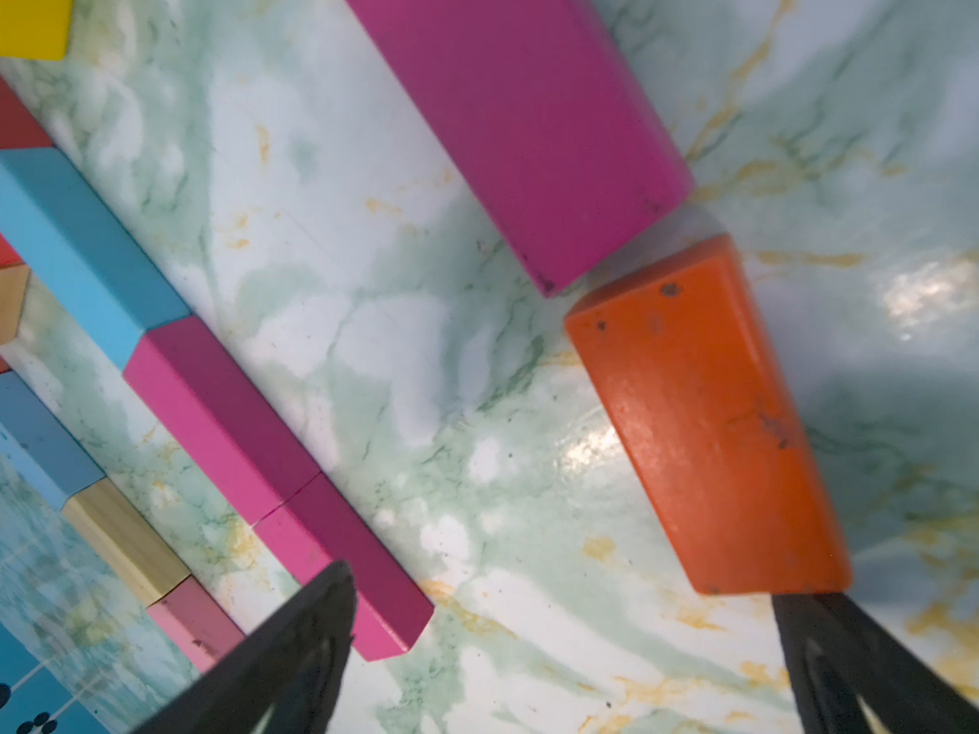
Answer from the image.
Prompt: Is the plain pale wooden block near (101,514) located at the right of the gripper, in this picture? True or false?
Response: false

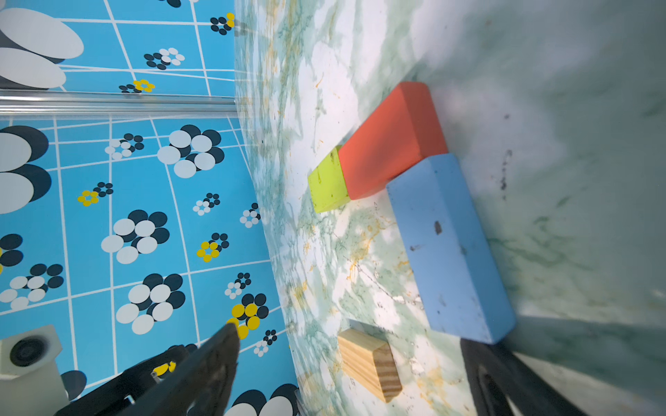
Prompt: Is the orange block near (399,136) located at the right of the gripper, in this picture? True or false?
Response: true

